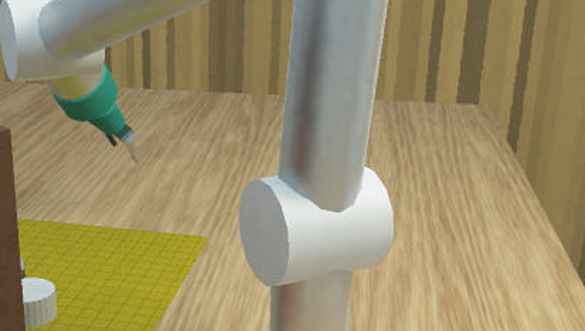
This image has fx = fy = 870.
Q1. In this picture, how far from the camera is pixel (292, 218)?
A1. Looks like 26.3 inches.

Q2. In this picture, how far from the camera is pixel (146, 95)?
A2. Looks like 71.0 inches.

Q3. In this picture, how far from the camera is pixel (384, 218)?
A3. Looks like 27.8 inches.

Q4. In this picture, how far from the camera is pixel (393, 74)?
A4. Looks like 113.5 inches.

